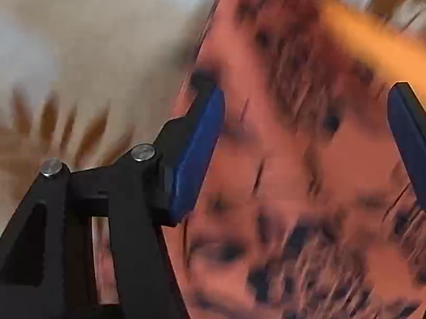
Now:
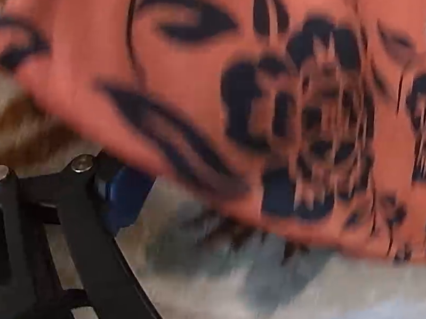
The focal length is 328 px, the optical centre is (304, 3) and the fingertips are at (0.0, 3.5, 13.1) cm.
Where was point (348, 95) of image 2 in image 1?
[338, 258]
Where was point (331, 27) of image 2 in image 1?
[313, 227]
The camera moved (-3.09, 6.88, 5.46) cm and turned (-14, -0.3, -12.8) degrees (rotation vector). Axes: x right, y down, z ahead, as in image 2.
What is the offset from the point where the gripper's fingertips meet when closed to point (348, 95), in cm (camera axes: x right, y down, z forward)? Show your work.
Same point in image 1: (338, 258)
Lens distortion: too large to triangulate
Estimated depth ≈ 11.5 cm
Right of the camera = (x - centre x) * depth / focal length = (348 - 304) * 11.5 / 328 = 1.5 cm
Down from the camera = (y - centre y) * depth / focal length = (95 - 3) * 11.5 / 328 = 3.2 cm
Offset = (right, down, depth) - fingertips = (1.5, 3.2, 11.5) - (0.0, 3.5, 13.1) = (1.5, -0.3, -1.6) cm
Is that point where the fingertips would close? yes
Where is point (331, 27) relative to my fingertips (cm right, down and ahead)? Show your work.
Same point in image 1: (313, 227)
Lens distortion: too large to triangulate
Estimated depth ≈ 11.4 cm
Right of the camera = (x - centre x) * depth / focal length = (331 - 304) * 11.4 / 328 = 0.9 cm
Down from the camera = (y - centre y) * depth / focal length = (27 - 3) * 11.4 / 328 = 0.8 cm
Offset = (right, down, depth) - fingertips = (0.9, 0.8, 11.4) - (0.0, 3.5, 13.1) = (0.9, -2.7, -1.7) cm
Is that point where the fingertips would close? no
